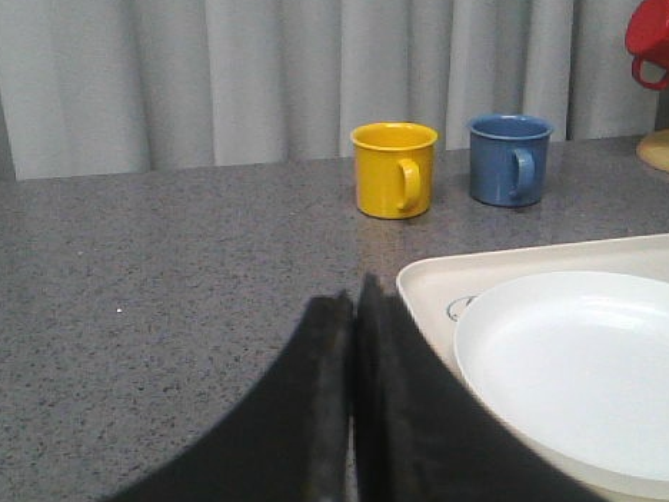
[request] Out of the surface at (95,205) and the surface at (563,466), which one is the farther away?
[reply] surface at (95,205)
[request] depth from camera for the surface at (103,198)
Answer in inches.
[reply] 27.2
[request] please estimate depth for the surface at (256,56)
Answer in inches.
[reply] 28.3
